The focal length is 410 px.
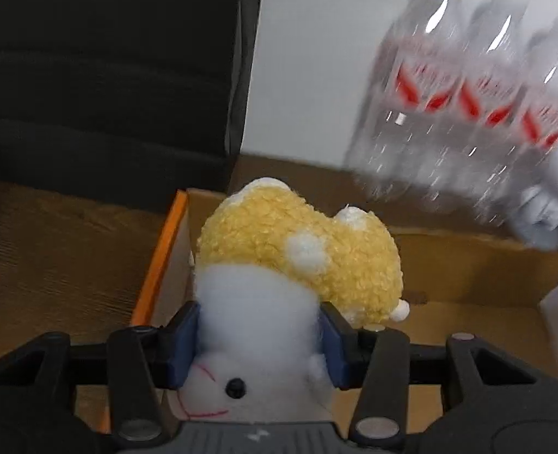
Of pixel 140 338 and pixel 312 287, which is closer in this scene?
pixel 140 338

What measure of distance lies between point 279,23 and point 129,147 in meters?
0.171

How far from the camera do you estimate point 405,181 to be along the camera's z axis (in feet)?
1.260

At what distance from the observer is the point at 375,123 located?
34.6 centimetres

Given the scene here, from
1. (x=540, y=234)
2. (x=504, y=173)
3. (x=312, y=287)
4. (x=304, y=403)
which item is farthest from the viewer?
(x=540, y=234)

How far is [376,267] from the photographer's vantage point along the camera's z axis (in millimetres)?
165

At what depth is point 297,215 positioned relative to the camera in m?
0.157

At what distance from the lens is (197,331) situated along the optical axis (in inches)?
5.02

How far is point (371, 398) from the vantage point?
72 mm

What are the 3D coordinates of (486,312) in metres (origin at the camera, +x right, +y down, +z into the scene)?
(0.172, 0.072, 0.302)

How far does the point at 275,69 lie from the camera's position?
0.361m

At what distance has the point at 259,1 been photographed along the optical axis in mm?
312

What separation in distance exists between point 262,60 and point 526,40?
0.253 meters

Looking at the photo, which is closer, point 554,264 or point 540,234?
point 554,264

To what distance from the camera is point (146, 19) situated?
0.736 feet

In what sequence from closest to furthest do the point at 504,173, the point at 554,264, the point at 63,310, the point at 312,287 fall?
1. the point at 312,287
2. the point at 63,310
3. the point at 554,264
4. the point at 504,173

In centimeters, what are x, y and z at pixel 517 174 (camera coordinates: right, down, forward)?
(23.8, -4.9, 35.3)

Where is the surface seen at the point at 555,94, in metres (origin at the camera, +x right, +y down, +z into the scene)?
(0.251, -0.115, 0.290)

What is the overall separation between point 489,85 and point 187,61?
0.794ft

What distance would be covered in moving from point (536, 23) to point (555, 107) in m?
0.083

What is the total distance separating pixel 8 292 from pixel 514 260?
0.375 meters

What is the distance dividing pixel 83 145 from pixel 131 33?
10.5cm
